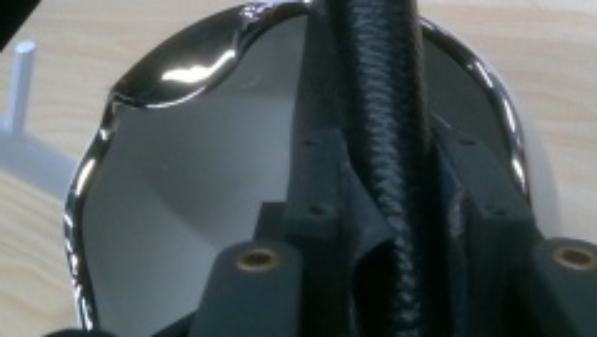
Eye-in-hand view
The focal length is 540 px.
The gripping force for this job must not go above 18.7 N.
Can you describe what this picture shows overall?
A pale, rounded, bowl-like object with a shiny, chrome-like rim rests on a light wood-grain surface. In front of it are dark gripper parts and a thick black textured shaft or cable running down the picture. Part of a pale bluish-white object shows at the left edge.
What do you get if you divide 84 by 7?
Dividing 84 by 7 gives 12.
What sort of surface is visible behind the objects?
It is a light surface with a wood-grain pattern.
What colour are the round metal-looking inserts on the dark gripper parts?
Brass or gold
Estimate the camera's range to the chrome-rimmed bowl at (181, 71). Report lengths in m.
0.146
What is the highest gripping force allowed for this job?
The highest gripping force allowed is 18.7 N.
